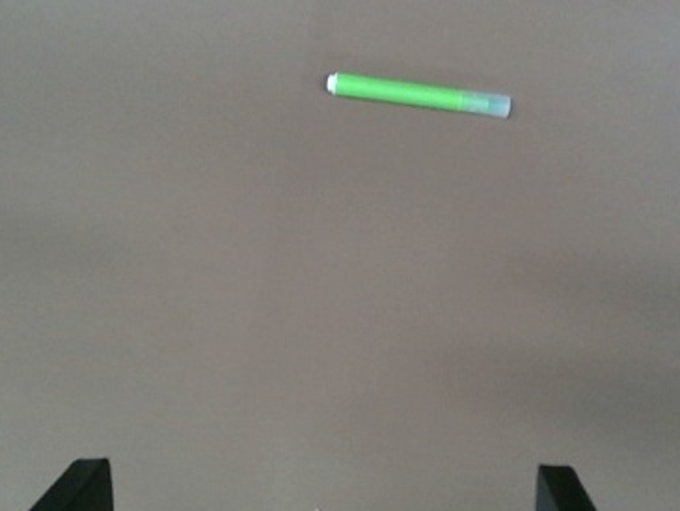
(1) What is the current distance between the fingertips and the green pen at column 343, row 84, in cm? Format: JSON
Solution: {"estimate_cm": 39.3}
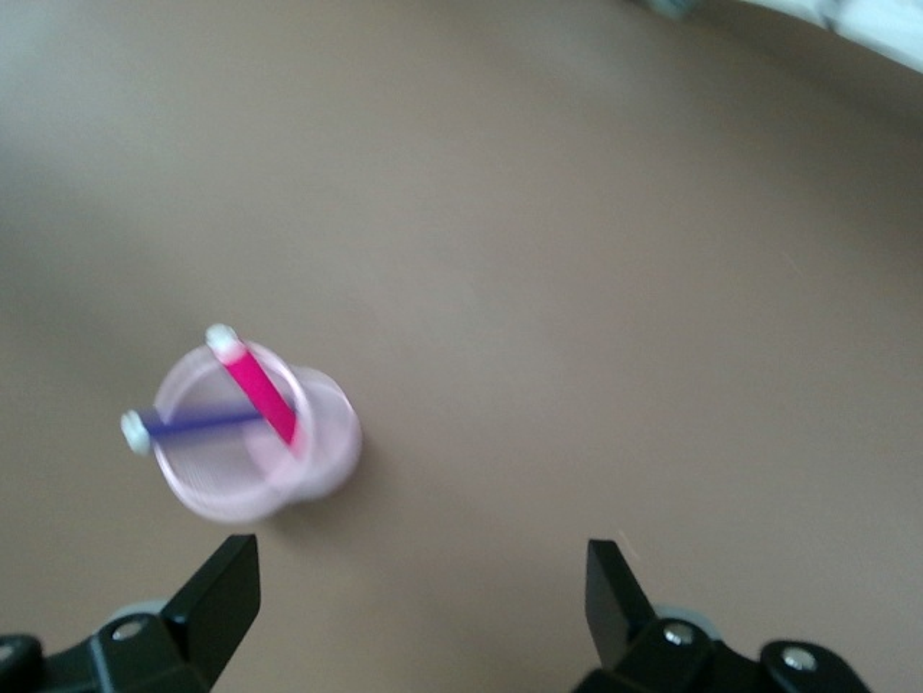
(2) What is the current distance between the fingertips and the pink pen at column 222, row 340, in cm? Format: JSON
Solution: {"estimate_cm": 20.4}
